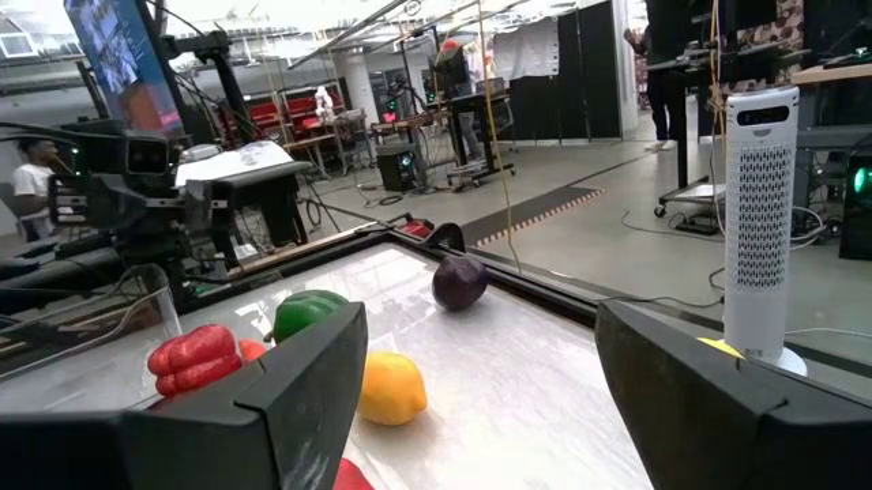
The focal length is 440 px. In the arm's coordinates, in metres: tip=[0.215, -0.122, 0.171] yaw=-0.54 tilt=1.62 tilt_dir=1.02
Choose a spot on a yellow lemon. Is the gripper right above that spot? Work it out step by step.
Yellow lemon: pixel (391, 403)
Going straight down, the gripper lands: below the image
Offset right in the image ≈ -0.080 m
Offset up in the image ≈ 0.190 m
Image right, in the arm's axes = (cos(yaw), sin(yaw)) = (cos(-0.54), sin(-0.54)) = (0.858, -0.514)
Image up, in the arm's axes = (-sin(yaw), cos(yaw)) = (0.514, 0.858)
Move = offset right × image right + offset up × image up = -0.080 × (0.858, -0.514) + 0.190 × (0.514, 0.858) = (0.029, 0.204) m
Target = tip + move = (0.215, -0.122) + (0.029, 0.204) = (0.244, 0.082) m
Distance to move = √(0.029² + 0.204²) = 0.206 m
Lined up (within 0.02 m)? 0.206 ≥ 0.02, so no
